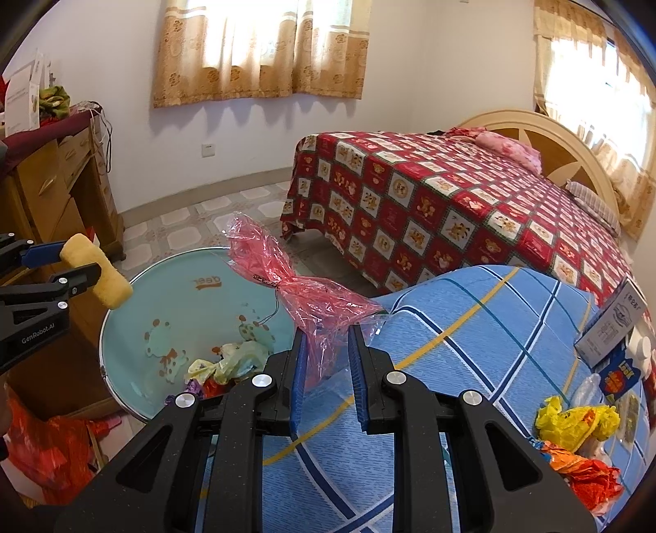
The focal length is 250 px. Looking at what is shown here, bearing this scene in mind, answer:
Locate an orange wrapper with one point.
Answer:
(582, 476)

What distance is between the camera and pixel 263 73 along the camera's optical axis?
1182 millimetres

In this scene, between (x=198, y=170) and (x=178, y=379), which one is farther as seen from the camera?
(x=198, y=170)

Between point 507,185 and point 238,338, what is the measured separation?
104.4 cm

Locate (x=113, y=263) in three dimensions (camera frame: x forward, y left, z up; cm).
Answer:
(101.6, 113.6, 3.2)

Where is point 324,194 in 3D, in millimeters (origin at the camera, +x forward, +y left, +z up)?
(949, -1, 290)

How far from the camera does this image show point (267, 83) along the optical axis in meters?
1.245

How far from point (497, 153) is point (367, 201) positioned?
147.9cm

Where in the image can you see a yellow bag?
(574, 422)

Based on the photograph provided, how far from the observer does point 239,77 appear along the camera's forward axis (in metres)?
1.122

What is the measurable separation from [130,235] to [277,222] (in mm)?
949

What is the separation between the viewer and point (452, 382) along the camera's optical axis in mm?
173

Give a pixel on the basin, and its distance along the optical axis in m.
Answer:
[164, 295], 0.276 m

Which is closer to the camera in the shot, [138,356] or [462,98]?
[138,356]

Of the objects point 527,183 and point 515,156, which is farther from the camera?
point 515,156

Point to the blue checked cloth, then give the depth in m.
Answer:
(472, 328), 0.217 m

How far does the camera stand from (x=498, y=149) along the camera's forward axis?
4.674 feet

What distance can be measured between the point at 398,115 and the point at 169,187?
7.236 ft

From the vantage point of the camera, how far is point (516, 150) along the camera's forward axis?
53.24 inches

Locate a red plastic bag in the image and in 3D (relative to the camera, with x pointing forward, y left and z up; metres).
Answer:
(295, 287), at (0.133, 0.015, -0.010)

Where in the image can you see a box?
(615,324)

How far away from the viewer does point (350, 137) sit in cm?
82.6

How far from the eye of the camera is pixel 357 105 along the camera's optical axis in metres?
1.835
